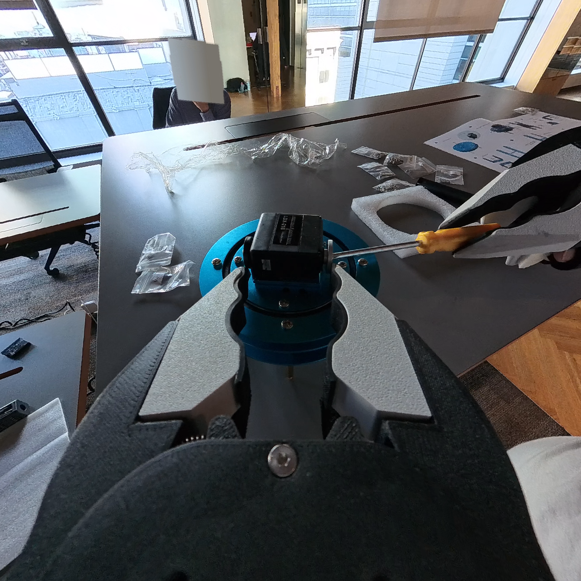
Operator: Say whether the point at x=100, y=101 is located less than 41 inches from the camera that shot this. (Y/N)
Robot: N
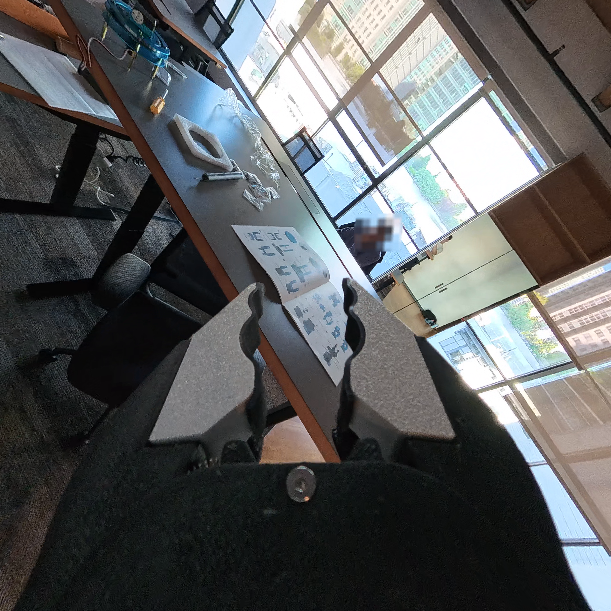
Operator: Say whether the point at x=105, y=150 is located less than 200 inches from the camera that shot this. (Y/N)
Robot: Y
